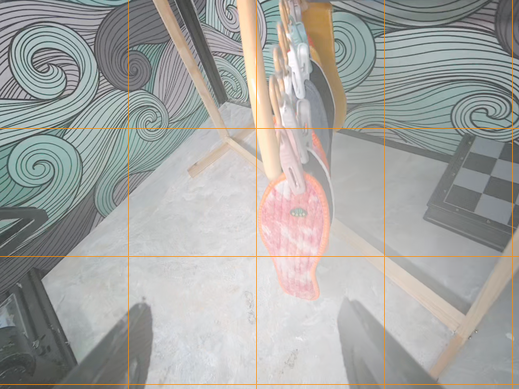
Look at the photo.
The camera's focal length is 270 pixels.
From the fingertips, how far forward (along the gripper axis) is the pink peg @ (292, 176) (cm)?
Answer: 15.5
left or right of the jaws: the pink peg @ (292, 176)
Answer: right
